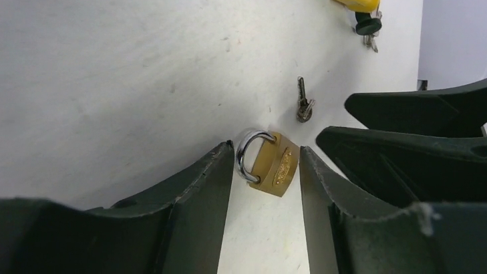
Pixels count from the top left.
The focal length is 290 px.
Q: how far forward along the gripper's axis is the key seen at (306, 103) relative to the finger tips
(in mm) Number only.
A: 60
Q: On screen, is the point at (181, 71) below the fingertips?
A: no
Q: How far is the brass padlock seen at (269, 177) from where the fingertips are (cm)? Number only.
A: 3.5
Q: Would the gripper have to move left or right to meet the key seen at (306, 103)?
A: right
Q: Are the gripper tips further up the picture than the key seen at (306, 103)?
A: no
